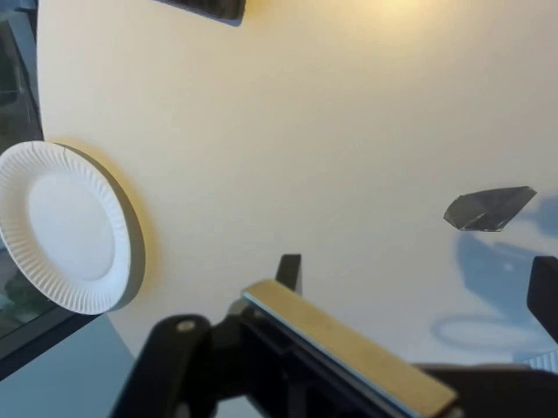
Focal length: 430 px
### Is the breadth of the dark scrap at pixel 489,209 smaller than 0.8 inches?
No

